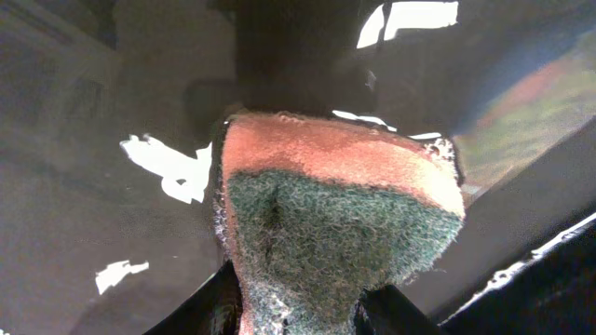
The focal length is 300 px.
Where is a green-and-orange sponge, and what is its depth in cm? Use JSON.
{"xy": [336, 214], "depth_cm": 6.1}
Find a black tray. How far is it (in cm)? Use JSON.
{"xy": [93, 186], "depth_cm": 7.9}
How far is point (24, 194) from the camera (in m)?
0.080
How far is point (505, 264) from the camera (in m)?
0.098
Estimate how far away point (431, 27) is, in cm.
6.3
